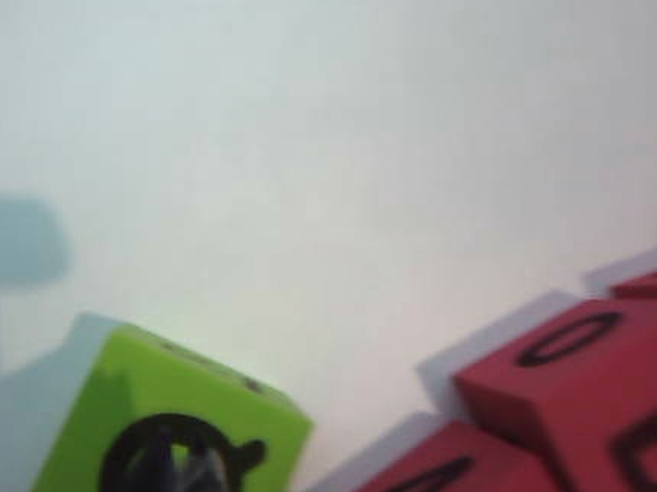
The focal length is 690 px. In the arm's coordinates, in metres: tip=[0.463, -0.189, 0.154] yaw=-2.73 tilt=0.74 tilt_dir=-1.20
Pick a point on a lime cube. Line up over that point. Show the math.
Lime cube: pixel (73, 462)
Where the gripper would land: (192, 416)
Gap right in the image ≈ -0.025 m
Gap up in the image ≈ -0.010 m
Image right, in the arm's axes = (cos(yaw), sin(yaw)) = (cos(-2.73), sin(-2.73)) = (-0.916, -0.400)
Image up, in the arm's axes = (-sin(yaw), cos(yaw)) = (0.400, -0.916)
Move = gap right × image right + gap up × image up = -0.025 × (-0.916, -0.400) + (-0.010) × (0.400, -0.916) = (0.019, 0.019) m
Goal = tip + move = (0.463, -0.189) + (0.019, 0.019) = (0.482, -0.170) m
Length of the move = √(0.019² + 0.019²) = 0.027 m
Lined up before moving (within 0.02 m)? 0.027 ≥ 0.02, so no
